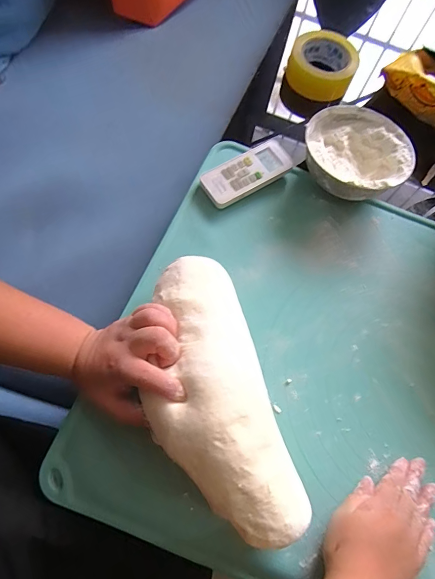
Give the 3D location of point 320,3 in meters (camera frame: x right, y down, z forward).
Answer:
(0.297, -0.831, 1.039)

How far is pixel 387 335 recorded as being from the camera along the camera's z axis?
0.447m

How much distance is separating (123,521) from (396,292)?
16.17 inches

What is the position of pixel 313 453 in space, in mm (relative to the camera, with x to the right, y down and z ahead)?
(103, 176, 389)

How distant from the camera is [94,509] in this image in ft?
1.160

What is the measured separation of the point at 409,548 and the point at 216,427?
0.216 meters

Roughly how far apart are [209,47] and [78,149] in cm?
33.1

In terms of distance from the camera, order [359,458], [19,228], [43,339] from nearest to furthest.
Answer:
1. [43,339]
2. [359,458]
3. [19,228]

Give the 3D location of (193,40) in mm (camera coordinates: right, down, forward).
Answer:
(-46, -473, 680)

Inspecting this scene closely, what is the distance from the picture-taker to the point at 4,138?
57.0 cm

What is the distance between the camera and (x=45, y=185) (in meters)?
0.547

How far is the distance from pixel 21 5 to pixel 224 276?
0.589 meters

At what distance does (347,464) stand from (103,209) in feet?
1.499

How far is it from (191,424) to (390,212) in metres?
0.415

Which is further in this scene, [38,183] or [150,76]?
[150,76]

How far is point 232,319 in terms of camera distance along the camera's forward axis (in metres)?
0.369

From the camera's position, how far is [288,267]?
0.468m

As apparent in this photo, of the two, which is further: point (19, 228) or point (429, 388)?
point (19, 228)

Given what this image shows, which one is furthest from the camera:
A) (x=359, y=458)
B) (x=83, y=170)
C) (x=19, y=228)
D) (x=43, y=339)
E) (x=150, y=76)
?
(x=150, y=76)

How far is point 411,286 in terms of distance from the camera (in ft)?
1.561

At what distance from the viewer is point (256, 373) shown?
34.5 centimetres

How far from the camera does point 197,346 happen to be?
328 mm

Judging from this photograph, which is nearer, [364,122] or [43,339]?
[43,339]
